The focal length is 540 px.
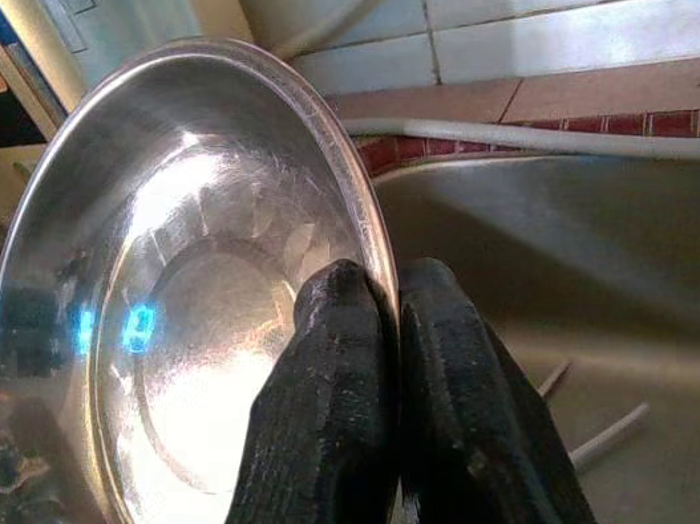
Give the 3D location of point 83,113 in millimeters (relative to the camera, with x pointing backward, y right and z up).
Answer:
(-159, -82, 45)

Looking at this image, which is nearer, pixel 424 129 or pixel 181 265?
pixel 181 265

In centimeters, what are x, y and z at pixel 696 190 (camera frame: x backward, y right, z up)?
(-24.8, 16.0, 3.3)

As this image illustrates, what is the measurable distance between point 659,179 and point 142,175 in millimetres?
229

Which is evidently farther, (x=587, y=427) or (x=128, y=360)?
(x=587, y=427)

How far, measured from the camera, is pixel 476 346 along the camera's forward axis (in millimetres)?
69

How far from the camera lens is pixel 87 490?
0.180 meters

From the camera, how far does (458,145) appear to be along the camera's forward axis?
30.0cm

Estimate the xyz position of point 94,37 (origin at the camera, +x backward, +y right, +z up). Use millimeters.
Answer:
(-219, -108, 95)

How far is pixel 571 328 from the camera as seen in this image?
1.097 feet

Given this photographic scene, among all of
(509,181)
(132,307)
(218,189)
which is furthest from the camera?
(509,181)

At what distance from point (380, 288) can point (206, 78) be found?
0.273 ft

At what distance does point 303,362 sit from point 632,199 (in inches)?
9.79

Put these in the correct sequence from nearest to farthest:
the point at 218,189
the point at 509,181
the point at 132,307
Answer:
1. the point at 218,189
2. the point at 132,307
3. the point at 509,181

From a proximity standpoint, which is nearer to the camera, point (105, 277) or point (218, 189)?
point (218, 189)

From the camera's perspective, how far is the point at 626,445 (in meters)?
0.298

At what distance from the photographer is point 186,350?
6.66 inches

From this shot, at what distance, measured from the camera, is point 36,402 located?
0.187 m

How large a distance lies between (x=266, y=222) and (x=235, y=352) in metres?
0.039

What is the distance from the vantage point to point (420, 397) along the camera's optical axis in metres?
0.067

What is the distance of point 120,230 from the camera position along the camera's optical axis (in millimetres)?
189

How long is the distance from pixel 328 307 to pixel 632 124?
0.244 m

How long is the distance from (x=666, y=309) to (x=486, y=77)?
17.9 centimetres
